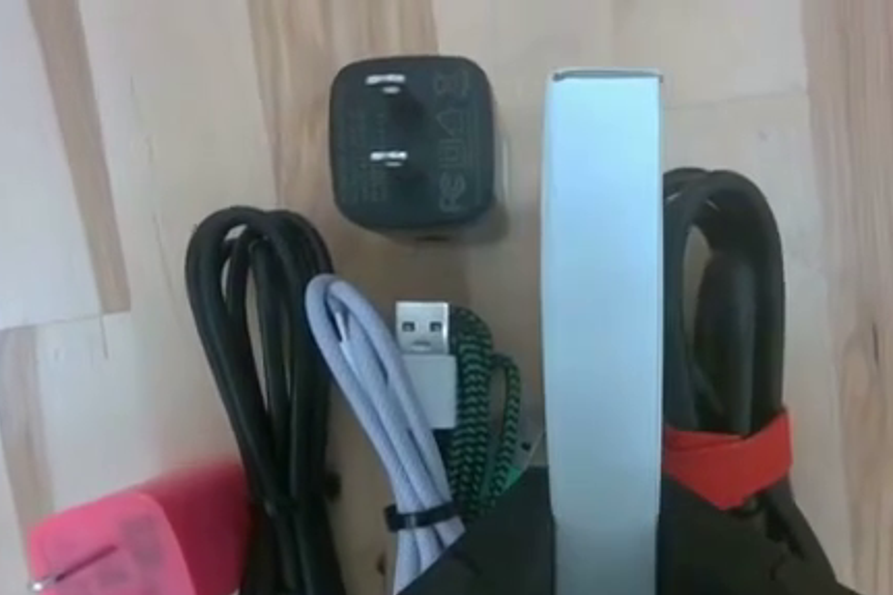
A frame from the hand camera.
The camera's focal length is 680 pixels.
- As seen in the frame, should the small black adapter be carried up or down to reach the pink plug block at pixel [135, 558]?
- Down
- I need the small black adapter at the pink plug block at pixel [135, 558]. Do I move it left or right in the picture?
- Left
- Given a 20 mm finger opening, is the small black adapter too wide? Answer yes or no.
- Yes
